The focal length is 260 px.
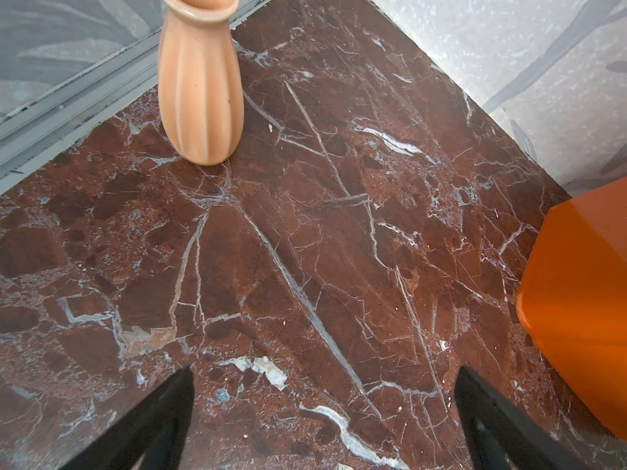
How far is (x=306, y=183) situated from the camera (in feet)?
0.89

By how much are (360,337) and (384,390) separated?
0.05 m

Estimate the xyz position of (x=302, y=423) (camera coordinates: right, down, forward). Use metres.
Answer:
(-0.008, 0.141, 0.211)

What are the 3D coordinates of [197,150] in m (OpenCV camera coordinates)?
(-0.089, -0.061, 0.208)

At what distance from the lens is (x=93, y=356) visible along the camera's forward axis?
0.595 feet

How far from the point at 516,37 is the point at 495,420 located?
0.49 m

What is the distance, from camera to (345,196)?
28.3cm

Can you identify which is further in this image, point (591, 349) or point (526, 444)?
point (591, 349)

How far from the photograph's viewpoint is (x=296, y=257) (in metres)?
0.25

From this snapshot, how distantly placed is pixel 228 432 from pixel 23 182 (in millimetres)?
221

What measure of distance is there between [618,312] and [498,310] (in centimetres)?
10.0

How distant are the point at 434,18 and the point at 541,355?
469mm

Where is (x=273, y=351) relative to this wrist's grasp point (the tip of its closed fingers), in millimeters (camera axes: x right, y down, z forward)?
(-35, 39, 124)

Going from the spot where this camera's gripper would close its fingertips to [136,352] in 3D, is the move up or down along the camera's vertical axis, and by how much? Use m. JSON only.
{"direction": "down", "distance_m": 0.026}

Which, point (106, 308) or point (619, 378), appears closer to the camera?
point (106, 308)

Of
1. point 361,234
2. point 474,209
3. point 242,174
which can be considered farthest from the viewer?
point 474,209

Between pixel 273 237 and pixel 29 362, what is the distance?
17.3 centimetres

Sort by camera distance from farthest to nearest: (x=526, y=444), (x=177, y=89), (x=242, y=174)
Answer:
(x=242, y=174) > (x=177, y=89) > (x=526, y=444)

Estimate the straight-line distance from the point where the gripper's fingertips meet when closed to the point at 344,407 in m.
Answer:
0.16

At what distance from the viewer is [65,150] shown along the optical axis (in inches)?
8.18

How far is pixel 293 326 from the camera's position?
22.9 centimetres

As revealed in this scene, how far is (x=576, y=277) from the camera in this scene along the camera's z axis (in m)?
0.28

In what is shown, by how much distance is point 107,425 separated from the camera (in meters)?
0.17

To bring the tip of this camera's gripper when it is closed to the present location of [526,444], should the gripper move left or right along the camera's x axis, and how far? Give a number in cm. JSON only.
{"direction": "right", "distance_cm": 4.7}

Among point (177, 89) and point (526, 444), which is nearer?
point (526, 444)

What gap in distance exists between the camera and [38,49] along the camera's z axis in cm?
23.4

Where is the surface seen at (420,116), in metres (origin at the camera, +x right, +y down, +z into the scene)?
(0.150, -0.155, 0.361)
